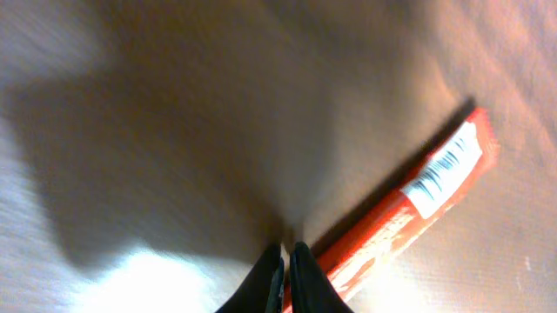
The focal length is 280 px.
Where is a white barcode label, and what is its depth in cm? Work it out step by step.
Location: (444, 174)
Opposite edges: (414, 205), (476, 138)
Apparent size = √((476 - 414)² + (205 - 138)²) = 91 px
Physical size ≈ 3.5 cm
Distance = focal length · physical size / apparent size = 280 · 3.5 / 91 = 10.8 cm
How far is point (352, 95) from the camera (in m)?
0.08
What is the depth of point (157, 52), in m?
0.06
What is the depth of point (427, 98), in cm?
9.2
